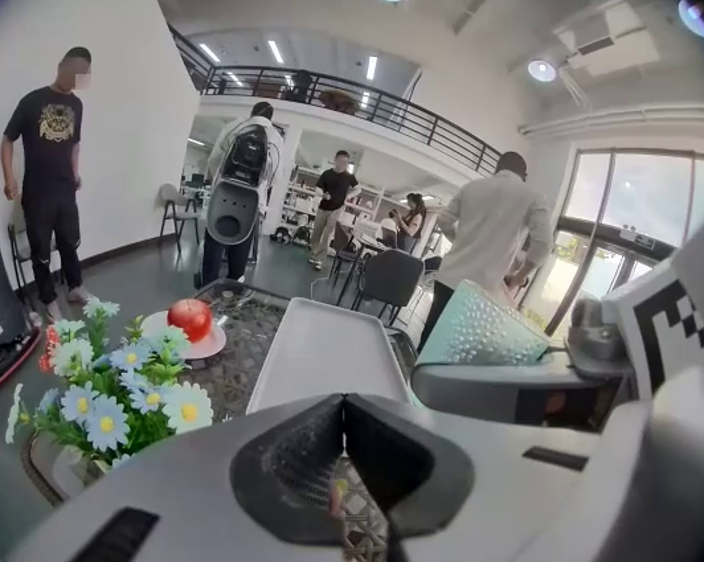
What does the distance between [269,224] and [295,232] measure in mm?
586

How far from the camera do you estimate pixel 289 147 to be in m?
3.49

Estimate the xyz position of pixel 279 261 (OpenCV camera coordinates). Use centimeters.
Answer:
(-102.6, -29.5, 274.6)

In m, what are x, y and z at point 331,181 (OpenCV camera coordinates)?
(-0.270, -1.390, 2.654)

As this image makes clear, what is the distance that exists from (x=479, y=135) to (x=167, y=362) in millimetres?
6076

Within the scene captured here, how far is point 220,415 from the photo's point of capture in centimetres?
21.0

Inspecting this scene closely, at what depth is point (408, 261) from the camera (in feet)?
4.53

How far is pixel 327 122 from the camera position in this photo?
3394 mm

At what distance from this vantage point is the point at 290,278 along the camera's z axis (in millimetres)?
2329

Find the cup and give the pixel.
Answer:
(483, 329)

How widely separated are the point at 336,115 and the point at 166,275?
392.3cm

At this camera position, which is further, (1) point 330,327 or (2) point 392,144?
(2) point 392,144

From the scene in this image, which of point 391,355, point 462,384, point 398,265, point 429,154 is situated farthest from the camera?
point 429,154

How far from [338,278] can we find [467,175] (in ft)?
11.78

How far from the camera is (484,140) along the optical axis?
3.89 metres

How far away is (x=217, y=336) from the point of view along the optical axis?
1.043 feet

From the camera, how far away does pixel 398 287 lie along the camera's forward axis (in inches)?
57.37

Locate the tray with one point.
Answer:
[319, 357]

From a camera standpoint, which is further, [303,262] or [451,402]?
[303,262]
